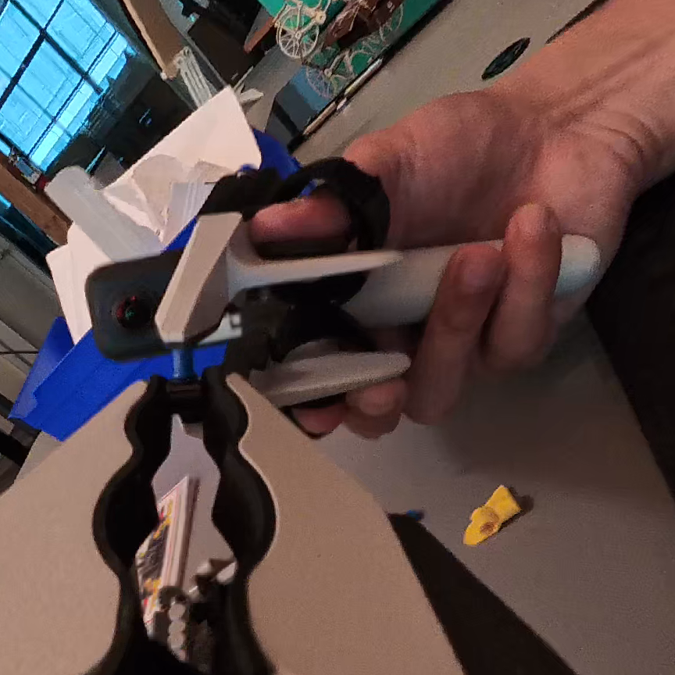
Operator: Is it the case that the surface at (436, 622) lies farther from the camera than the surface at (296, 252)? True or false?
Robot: false
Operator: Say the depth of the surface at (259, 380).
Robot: approximately 18.3 centimeters
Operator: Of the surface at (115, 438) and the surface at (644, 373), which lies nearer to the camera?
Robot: the surface at (115, 438)
